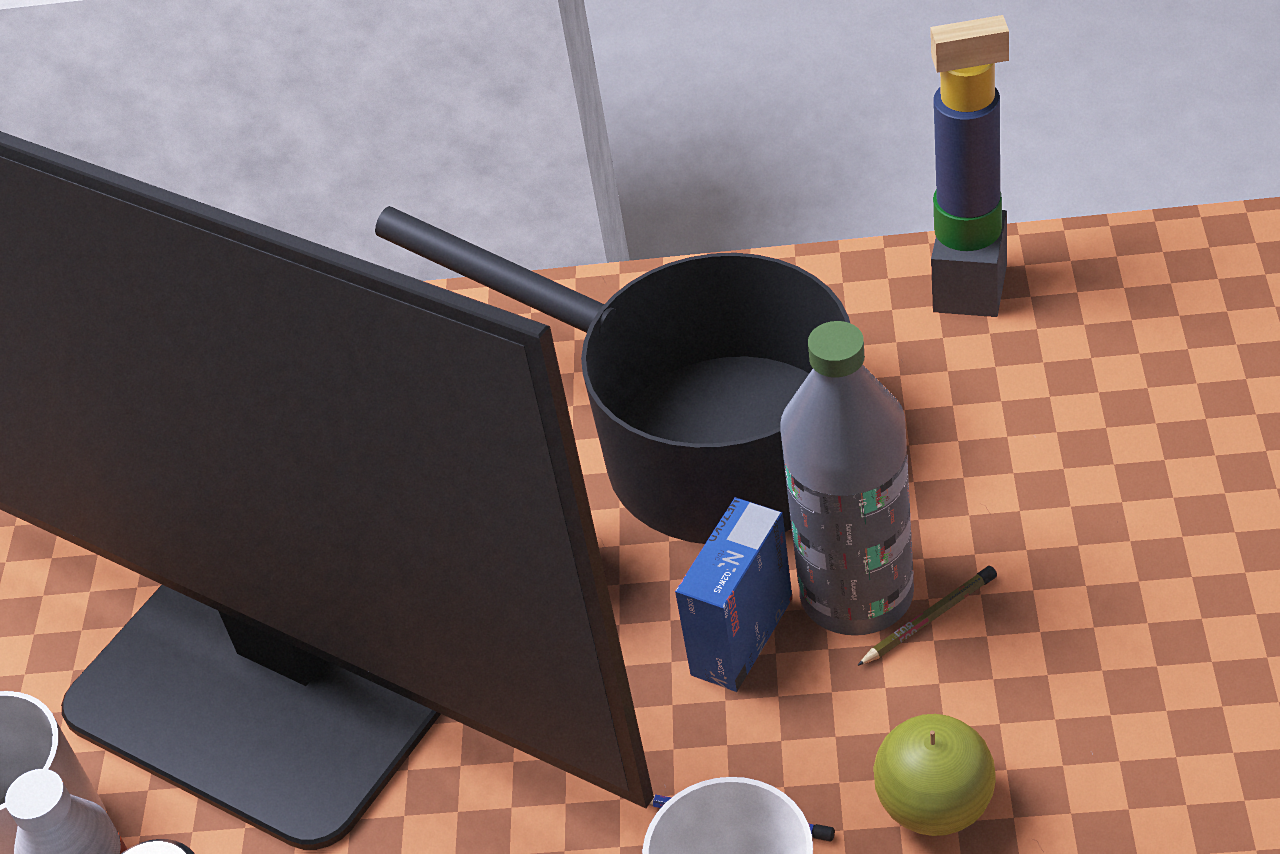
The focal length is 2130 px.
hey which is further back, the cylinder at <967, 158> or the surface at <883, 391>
The cylinder at <967, 158>

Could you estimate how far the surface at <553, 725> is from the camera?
1.12 meters

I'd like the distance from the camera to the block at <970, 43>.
1.31 meters

